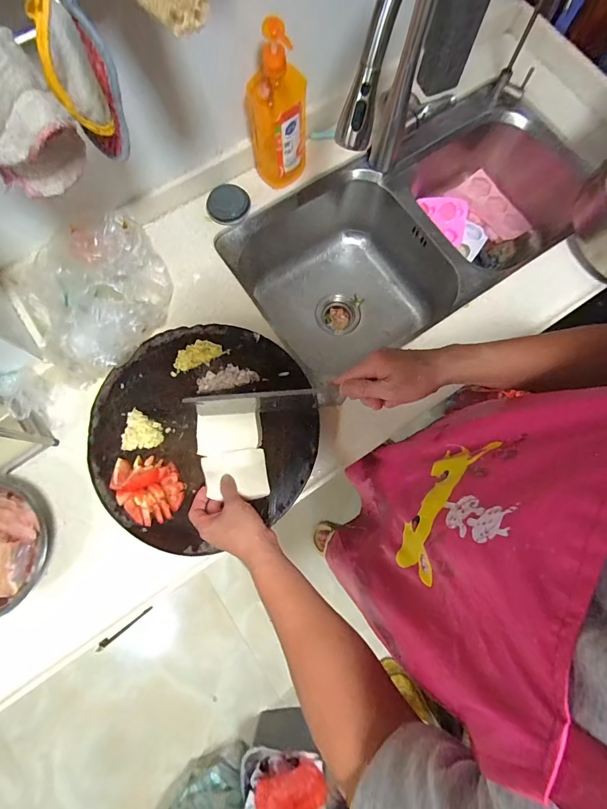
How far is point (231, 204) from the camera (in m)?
0.73
